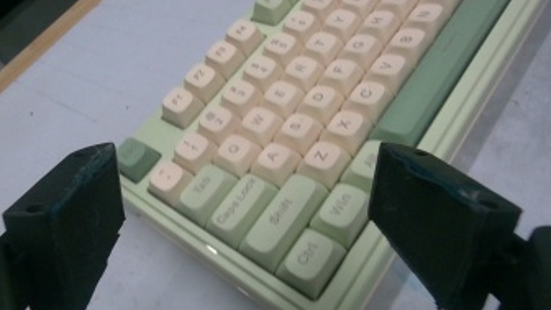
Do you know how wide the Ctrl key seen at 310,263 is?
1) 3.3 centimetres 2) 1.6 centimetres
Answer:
2) 1.6 centimetres
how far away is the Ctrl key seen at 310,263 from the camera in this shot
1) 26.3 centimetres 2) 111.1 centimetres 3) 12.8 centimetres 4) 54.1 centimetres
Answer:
3) 12.8 centimetres
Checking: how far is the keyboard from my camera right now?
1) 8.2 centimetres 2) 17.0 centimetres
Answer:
2) 17.0 centimetres
